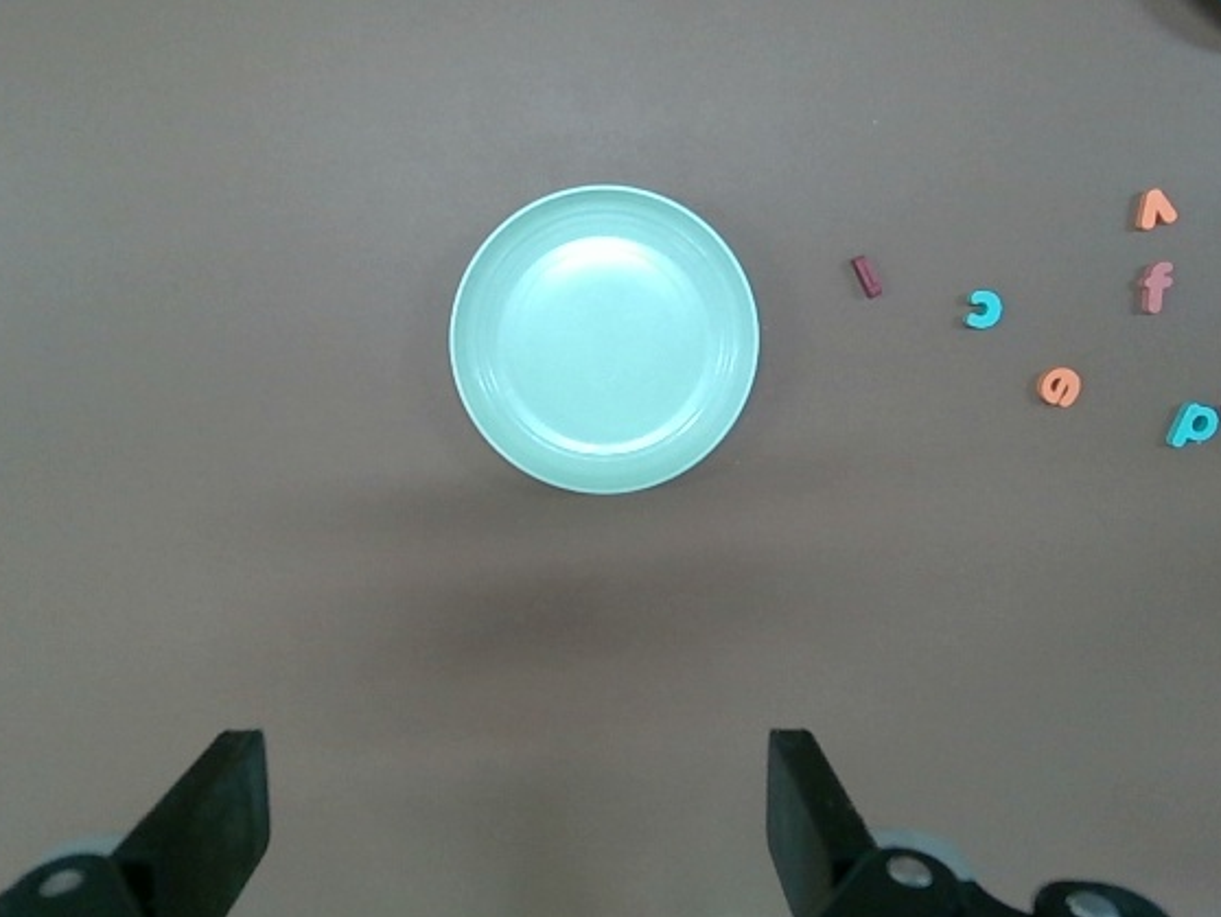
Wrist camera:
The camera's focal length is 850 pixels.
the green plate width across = 19.7 centimetres.
